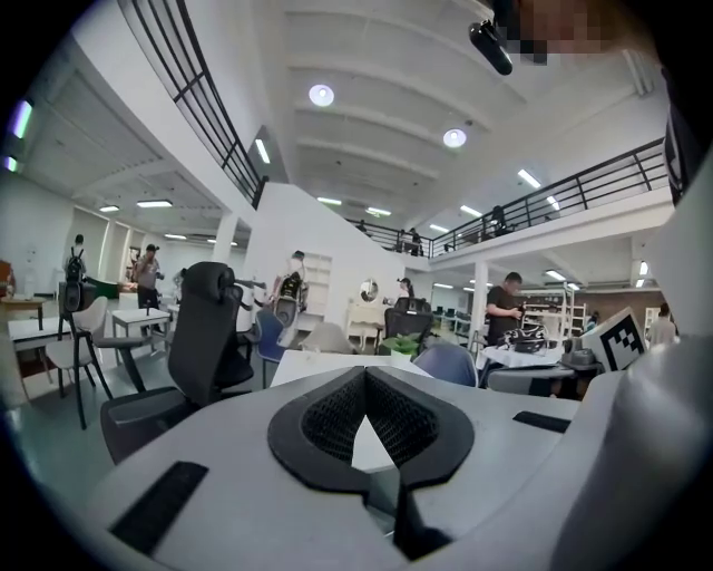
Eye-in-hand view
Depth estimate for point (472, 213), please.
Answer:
6.20 meters
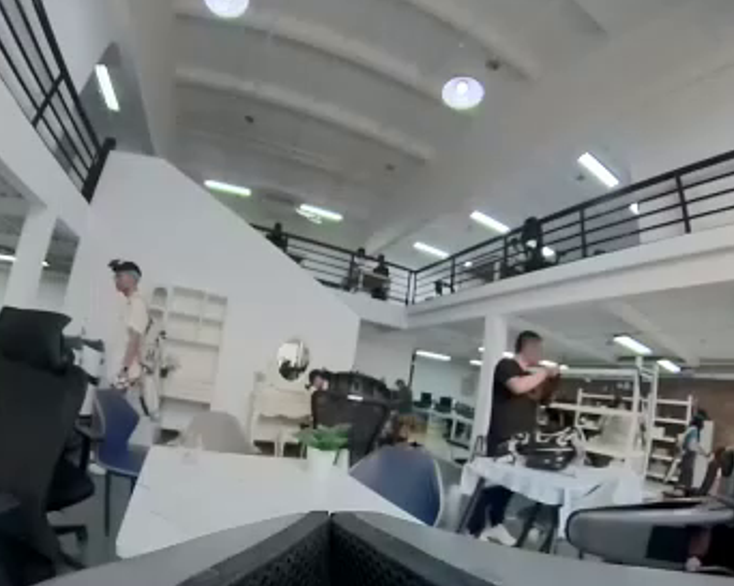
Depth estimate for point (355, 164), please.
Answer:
7.17 meters
